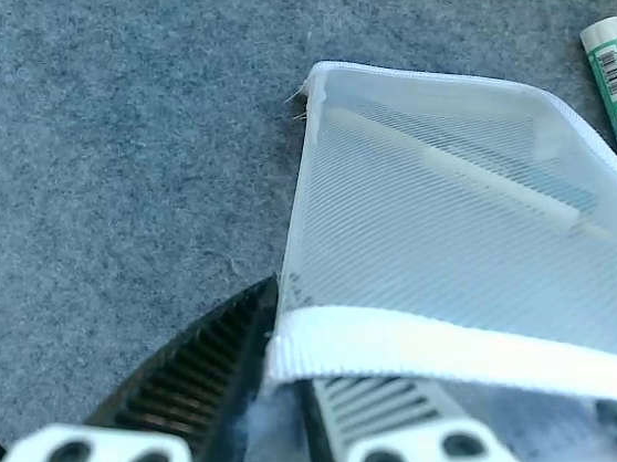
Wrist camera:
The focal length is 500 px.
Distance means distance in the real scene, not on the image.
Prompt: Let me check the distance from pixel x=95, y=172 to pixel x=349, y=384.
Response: 8.8 in

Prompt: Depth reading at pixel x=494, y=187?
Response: 10.2 in

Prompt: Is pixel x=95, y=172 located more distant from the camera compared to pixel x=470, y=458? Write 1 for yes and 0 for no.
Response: 1

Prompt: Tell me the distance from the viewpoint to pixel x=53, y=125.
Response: 10.7 in

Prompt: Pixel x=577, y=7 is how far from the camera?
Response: 11.2 in

